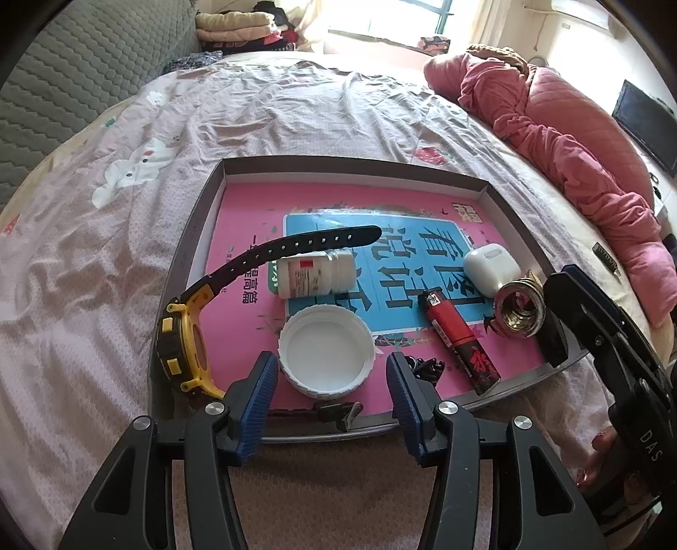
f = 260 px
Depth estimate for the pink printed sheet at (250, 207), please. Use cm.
20.8 centimetres
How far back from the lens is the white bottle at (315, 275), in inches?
5.8 inches
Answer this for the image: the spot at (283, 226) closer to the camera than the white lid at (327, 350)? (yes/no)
no
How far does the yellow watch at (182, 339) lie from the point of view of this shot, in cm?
9.5 centimetres
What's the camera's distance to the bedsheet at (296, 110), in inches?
14.2 inches
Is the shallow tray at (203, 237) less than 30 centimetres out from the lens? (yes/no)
yes
